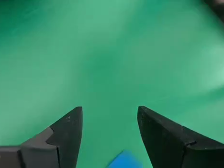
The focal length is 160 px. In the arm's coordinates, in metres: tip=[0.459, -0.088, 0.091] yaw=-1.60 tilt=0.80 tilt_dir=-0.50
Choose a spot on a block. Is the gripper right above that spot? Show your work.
Block: pixel (124, 162)
Going straight down, the gripper lands at: (69, 127)
Error right in the image ≈ 0.077 m
Error up in the image ≈ -0.044 m
Image right, in the arm's axes = (cos(yaw), sin(yaw)) = (cos(-1.60), sin(-1.60)) = (-0.029, -1.000)
Image up, in the arm's axes = (-sin(yaw), cos(yaw)) = (1.000, -0.029)
Move = error right × image right + error up × image up = 0.077 × (-0.029, -1.000) + (-0.044) × (1.000, -0.029) = (-0.046, -0.076) m
Goal = tip + move = (0.459, -0.088) + (-0.046, -0.076) = (0.413, -0.164) m
Length of the move = √((-0.046)² + (-0.076)²) = 0.089 m
Lined up (within 0.02 m)? 0.089 ≥ 0.02, so no
